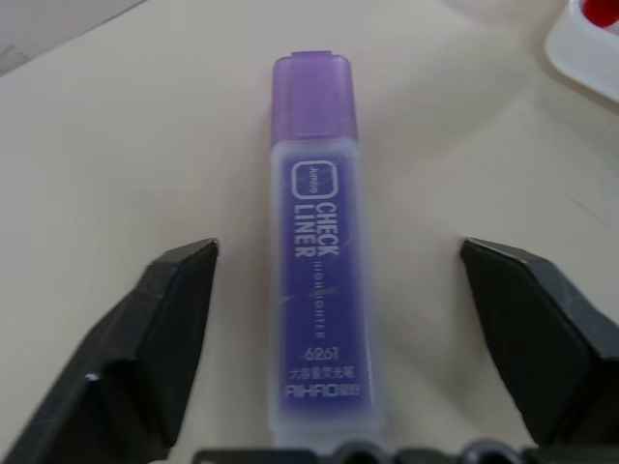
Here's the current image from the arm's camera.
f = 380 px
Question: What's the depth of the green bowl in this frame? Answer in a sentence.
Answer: This image doesn't seem to have a green bowl in it.

Question: Is the purple highlighter less than 6.8 centimetres out from the lens? (yes/no)
Answer: No

Question: How far is it from the spot at pixel (x=407, y=345) over to the spot at pixel (x=495, y=33)? Tell me briefly.
Answer: Estimated: 11.8 centimetres.

Question: How far is the spot at pixel (x=503, y=269) from where the picture was taken? Tell me briefly.
Answer: Estimated at 8.0 centimetres.

